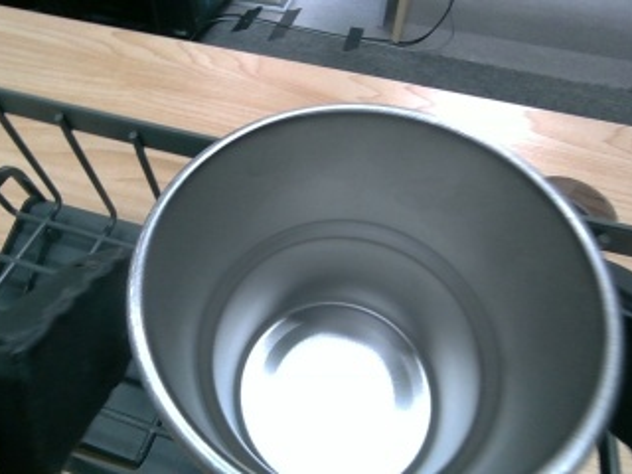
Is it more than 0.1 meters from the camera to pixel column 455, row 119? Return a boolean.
True
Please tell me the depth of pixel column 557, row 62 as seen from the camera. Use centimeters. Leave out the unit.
139.9
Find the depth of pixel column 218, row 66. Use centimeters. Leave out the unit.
31.7
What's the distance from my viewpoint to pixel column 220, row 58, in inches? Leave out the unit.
12.7
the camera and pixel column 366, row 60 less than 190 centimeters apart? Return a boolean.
True
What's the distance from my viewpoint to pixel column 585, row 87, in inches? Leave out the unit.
52.5
